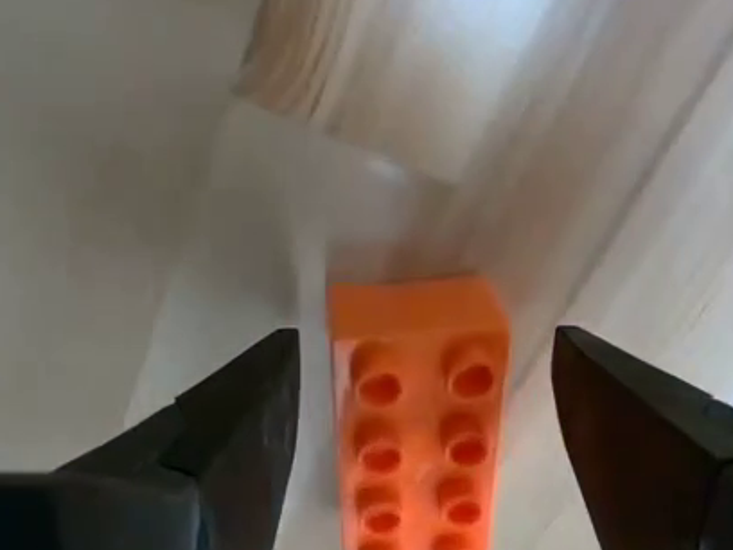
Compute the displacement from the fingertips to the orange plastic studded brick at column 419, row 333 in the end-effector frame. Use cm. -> 0.1 centimetres left, 0.7 centimetres up and 0.5 centimetres back in the gripper frame.
